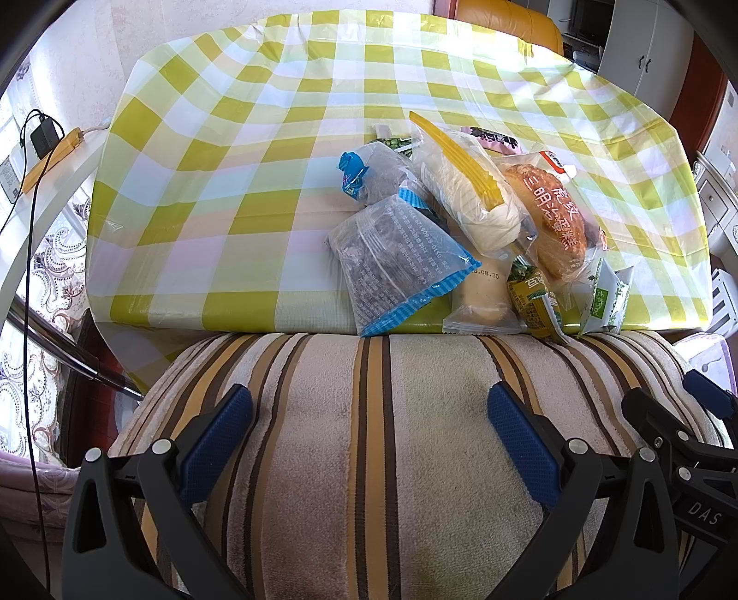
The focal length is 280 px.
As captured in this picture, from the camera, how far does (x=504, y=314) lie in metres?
0.159

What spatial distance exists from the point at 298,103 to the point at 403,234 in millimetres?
371

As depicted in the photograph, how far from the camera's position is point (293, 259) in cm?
20.0

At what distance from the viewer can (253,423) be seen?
0.102 meters

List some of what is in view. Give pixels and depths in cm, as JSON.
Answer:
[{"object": "checked table", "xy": [258, 139], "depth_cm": 29.8}, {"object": "brown cake", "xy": [549, 222], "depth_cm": 16.7}, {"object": "striped cushion", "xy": [369, 439], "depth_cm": 9.5}, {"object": "white bun", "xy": [466, 208], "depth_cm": 12.7}]

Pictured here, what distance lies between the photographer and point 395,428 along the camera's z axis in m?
0.099

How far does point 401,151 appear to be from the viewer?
0.202 metres

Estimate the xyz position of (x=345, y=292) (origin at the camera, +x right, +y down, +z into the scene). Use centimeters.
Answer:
(-1.6, -0.9, 18.6)

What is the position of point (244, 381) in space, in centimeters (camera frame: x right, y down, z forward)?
(-6.0, 3.6, 12.4)

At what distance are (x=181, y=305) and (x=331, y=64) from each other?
1.628ft

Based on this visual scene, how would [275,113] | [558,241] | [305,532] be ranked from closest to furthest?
[305,532] → [558,241] → [275,113]

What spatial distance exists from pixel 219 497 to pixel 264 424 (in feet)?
0.120

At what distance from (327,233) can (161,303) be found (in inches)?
5.75

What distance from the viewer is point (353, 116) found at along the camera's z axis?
0.329 m

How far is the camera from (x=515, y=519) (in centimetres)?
6.3

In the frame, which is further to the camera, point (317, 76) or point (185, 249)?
point (317, 76)

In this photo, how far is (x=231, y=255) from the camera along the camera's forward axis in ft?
0.662
